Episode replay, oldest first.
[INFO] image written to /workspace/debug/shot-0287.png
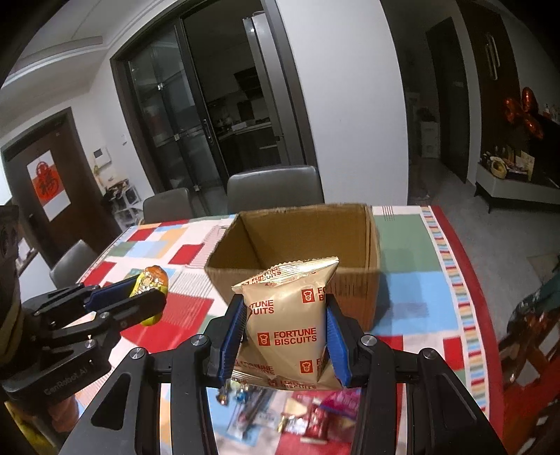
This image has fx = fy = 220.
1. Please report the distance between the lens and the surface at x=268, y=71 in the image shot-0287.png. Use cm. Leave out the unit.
115.7
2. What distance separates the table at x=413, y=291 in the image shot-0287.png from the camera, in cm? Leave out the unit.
33.9
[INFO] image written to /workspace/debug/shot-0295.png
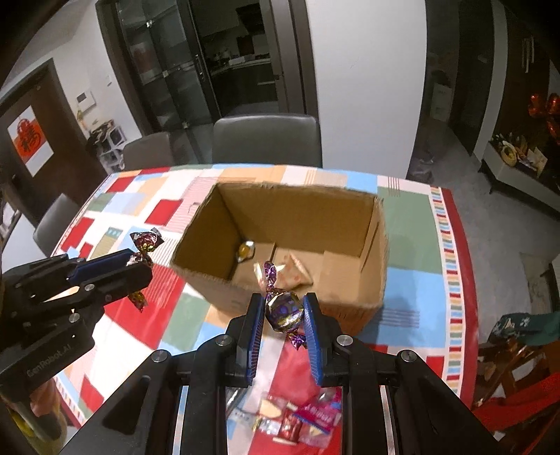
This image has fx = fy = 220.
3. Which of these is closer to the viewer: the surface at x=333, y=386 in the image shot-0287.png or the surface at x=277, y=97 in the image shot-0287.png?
surface at x=333, y=386 in the image shot-0287.png
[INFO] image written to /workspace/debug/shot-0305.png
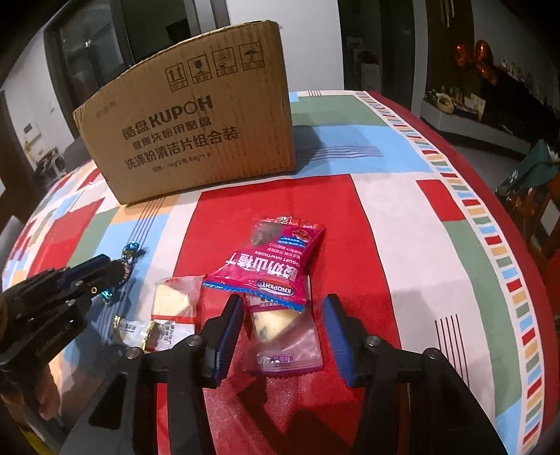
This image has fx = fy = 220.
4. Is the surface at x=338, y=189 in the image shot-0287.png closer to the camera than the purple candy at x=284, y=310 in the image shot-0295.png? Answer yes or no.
No.
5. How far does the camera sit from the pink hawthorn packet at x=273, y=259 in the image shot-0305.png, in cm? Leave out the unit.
12.1
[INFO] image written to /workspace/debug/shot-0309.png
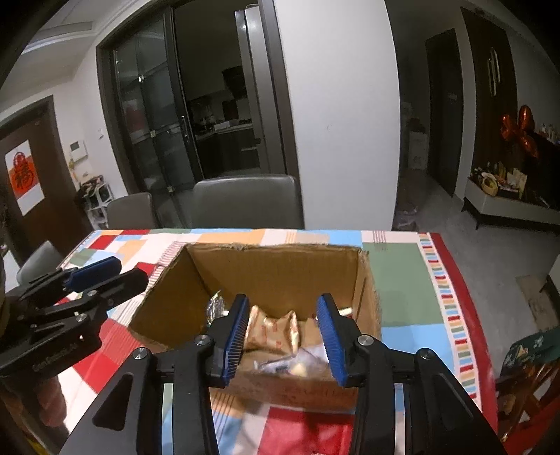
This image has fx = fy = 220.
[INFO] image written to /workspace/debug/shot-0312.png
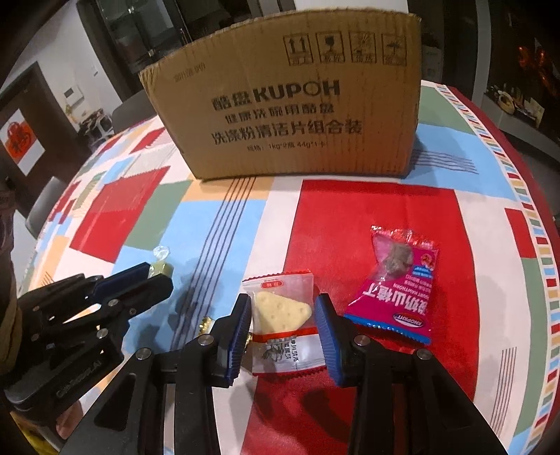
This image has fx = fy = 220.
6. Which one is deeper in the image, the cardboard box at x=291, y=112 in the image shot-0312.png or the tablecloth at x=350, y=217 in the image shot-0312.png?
tablecloth
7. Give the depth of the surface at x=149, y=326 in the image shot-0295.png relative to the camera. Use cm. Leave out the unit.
33.8
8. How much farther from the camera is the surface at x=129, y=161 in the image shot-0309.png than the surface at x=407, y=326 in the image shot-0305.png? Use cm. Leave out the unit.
138.4
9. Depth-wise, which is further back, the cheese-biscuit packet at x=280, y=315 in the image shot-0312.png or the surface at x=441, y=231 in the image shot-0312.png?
surface at x=441, y=231 in the image shot-0312.png
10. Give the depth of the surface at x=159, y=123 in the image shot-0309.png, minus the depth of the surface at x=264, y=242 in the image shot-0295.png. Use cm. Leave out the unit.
87.3
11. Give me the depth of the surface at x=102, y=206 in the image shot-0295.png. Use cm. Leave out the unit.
64.9
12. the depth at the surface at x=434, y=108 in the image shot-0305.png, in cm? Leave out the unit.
135.9
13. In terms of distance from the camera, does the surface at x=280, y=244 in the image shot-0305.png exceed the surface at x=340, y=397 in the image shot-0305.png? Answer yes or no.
Yes.
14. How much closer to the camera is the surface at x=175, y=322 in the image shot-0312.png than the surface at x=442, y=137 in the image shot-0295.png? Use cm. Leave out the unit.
174.6
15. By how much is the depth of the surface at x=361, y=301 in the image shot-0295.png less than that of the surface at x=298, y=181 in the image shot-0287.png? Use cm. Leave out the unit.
41.3
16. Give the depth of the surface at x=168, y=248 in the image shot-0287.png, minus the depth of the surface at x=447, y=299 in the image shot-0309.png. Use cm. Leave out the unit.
38.4
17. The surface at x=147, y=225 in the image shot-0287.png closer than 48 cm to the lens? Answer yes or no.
No.
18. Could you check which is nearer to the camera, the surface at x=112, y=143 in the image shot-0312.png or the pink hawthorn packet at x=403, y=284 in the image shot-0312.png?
pink hawthorn packet at x=403, y=284 in the image shot-0312.png
